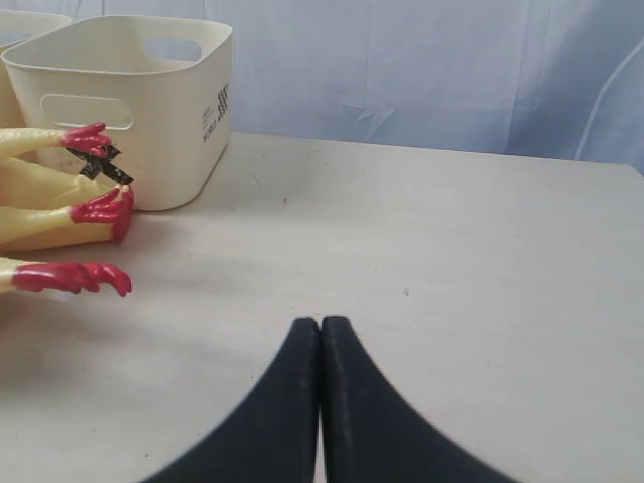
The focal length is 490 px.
**Question:** Do you need to move left to be aligned with the red feet at [72, 277]?
**Answer:** yes

**Question:** how far do the fingers have to go forward to get to the red feet at [72, 277]
**Answer:** That'd be 5.8 in.

